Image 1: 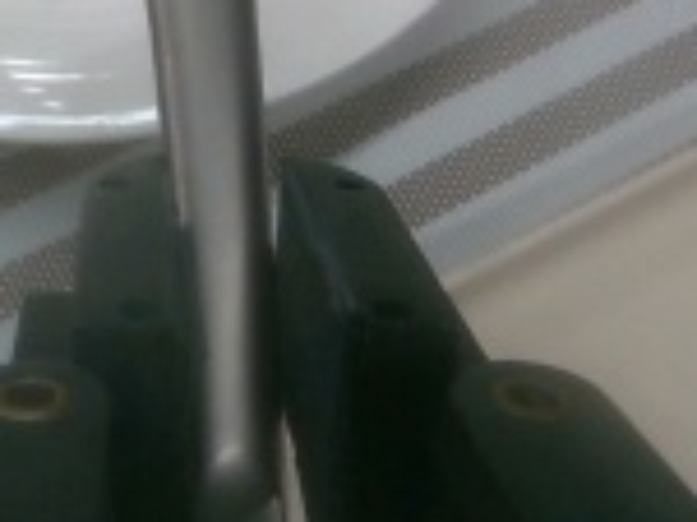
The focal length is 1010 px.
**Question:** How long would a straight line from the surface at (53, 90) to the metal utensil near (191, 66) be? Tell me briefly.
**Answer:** Close to 8.5 cm.

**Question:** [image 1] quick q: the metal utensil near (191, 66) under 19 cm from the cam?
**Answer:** yes

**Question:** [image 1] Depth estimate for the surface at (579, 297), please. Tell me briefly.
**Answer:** Depth: 21.7 cm.

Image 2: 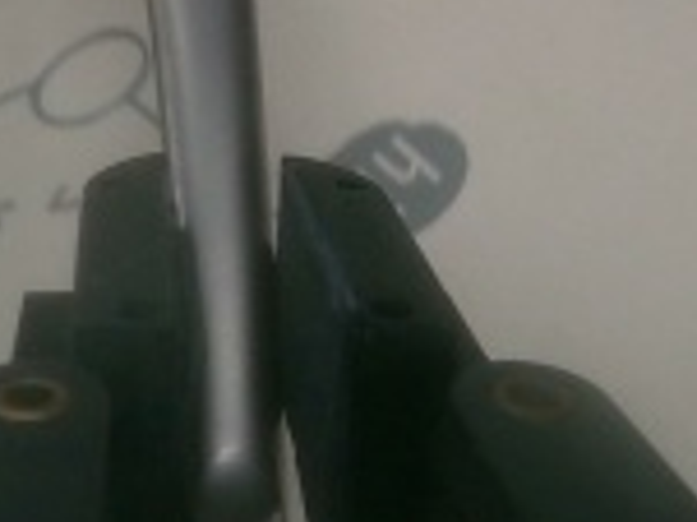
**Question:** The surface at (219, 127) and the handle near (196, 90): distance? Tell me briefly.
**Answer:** Around 0.5 cm.

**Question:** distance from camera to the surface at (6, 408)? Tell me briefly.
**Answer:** About 7.0 cm.

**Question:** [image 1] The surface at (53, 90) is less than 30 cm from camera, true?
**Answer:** yes

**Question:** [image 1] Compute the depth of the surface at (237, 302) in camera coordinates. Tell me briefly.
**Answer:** 9.8 cm, roughly.

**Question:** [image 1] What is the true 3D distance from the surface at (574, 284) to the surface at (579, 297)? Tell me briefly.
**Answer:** Somewhere around 0.3 cm.

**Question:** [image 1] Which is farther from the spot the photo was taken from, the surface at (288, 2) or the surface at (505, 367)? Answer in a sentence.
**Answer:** I think the surface at (288, 2).

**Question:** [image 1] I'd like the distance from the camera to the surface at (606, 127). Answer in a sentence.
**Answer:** It's about 23.4 cm away.

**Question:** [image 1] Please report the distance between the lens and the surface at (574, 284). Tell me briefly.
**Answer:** 21.7 cm.

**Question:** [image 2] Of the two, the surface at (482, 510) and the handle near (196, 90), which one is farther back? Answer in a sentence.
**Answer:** The handle near (196, 90) is farther.

